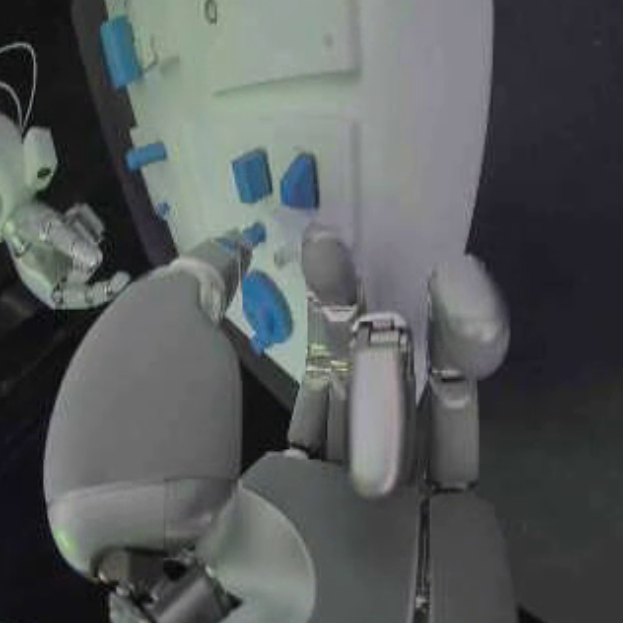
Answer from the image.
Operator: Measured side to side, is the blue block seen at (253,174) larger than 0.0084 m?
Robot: Yes.
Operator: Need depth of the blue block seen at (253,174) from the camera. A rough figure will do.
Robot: 14 cm.
